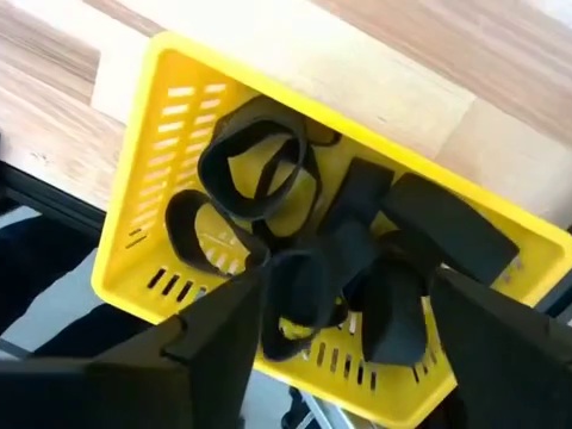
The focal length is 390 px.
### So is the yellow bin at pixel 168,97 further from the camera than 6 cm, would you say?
Yep.

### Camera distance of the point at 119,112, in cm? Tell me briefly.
19.3 cm, roughly.

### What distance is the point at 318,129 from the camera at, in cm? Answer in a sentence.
It's roughly 17.0 cm from the lens.

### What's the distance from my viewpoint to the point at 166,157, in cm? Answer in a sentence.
It's about 15.8 cm away.

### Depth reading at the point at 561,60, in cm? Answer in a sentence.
I'd estimate 14.6 cm.

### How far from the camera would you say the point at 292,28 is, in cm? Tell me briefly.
Around 16.1 cm.

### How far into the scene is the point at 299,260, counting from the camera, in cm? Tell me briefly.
16.6 cm.

